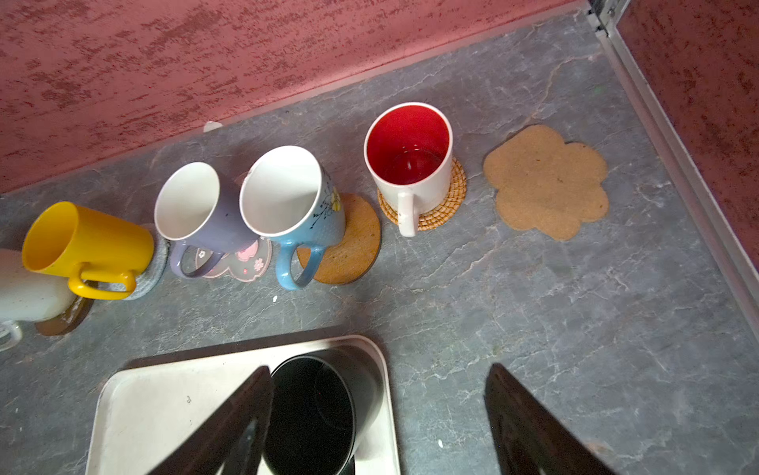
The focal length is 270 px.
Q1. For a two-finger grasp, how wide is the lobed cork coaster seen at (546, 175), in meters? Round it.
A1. 0.12 m.

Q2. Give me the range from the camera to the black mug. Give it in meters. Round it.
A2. 0.28 m.

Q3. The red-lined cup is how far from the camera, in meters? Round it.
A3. 0.30 m.

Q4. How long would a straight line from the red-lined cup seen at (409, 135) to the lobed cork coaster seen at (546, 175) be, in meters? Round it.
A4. 0.16 m.

